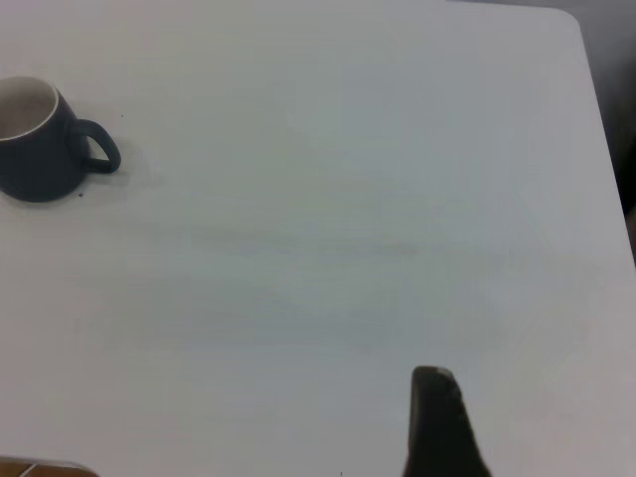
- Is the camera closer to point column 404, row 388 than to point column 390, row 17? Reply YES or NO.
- YES
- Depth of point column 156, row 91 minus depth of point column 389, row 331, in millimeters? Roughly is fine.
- 149 mm
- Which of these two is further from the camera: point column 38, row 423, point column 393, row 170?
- point column 393, row 170
